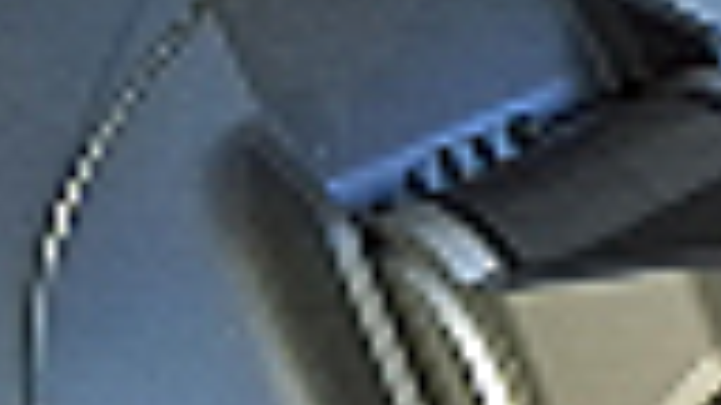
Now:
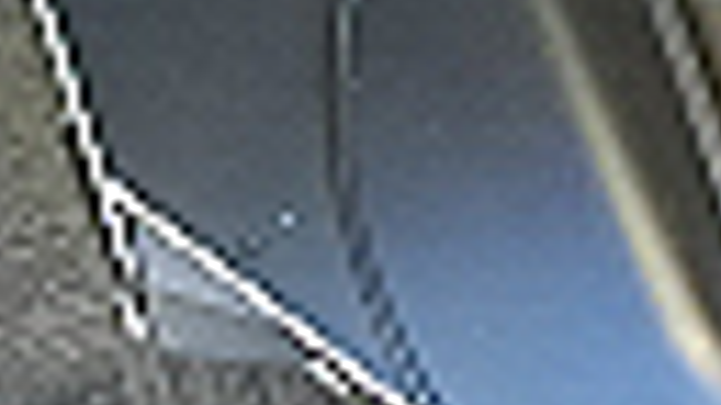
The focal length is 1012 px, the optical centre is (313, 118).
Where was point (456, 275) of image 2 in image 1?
out of view
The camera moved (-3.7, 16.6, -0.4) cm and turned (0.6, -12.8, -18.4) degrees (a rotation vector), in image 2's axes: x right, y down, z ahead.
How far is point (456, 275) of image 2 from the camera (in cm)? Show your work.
Same point in image 1: out of view, so can't triangulate
Estimated depth ≈ 40.1 cm
